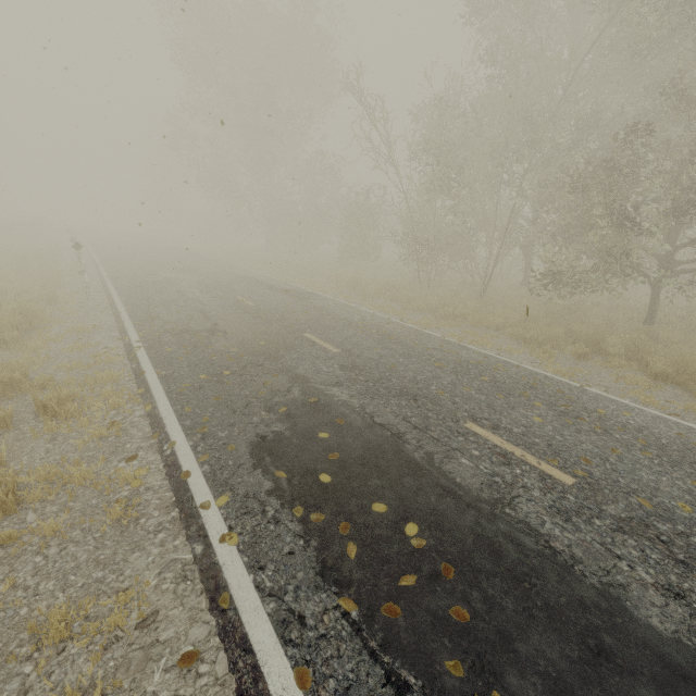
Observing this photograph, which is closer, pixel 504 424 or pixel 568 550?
pixel 568 550

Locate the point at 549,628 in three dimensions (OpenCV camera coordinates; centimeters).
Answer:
(151, 210, 260)

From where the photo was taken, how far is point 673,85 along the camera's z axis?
9039 mm

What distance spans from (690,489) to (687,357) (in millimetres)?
5717

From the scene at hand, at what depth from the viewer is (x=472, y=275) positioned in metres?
15.3

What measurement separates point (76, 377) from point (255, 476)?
482 cm

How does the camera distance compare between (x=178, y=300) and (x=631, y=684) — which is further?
(x=178, y=300)

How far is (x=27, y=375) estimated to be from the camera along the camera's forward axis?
19.9 ft

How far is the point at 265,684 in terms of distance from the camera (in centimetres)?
227

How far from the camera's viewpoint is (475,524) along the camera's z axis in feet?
11.4

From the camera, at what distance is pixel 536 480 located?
412cm

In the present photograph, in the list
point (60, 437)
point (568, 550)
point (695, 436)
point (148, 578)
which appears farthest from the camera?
point (695, 436)

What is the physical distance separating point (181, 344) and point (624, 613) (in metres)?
8.23

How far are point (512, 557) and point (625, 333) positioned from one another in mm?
11686

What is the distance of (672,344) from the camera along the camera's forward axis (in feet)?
35.0

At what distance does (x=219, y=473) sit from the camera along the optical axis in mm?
4070

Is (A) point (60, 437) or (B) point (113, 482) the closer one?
(B) point (113, 482)

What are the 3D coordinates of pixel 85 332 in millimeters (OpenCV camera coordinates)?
(-6757, -406, 8953)

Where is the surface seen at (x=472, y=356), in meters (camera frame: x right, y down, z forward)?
(3.00, 0.20, 8.39)

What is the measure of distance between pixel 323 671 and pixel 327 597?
1.57ft

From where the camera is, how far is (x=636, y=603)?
280cm

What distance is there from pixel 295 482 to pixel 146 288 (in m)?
12.5

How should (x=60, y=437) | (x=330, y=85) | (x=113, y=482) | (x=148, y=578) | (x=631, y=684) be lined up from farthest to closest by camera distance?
(x=330, y=85), (x=60, y=437), (x=113, y=482), (x=148, y=578), (x=631, y=684)
